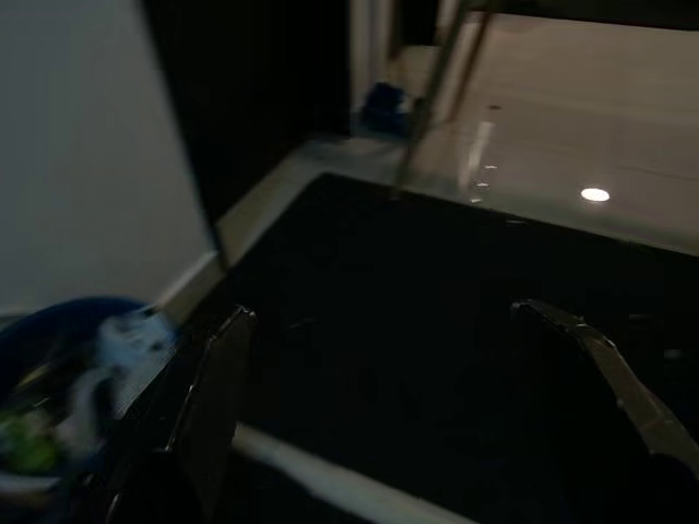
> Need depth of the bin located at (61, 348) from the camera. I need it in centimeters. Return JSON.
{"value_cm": 69.3}
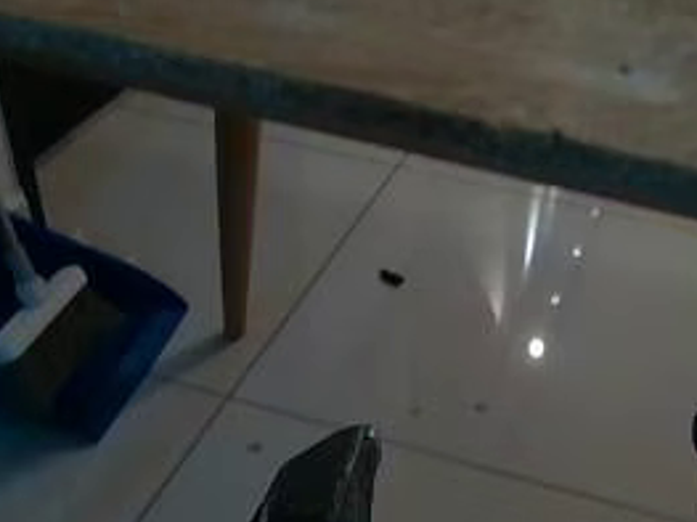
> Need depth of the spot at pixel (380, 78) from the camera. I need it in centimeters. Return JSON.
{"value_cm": 31.0}
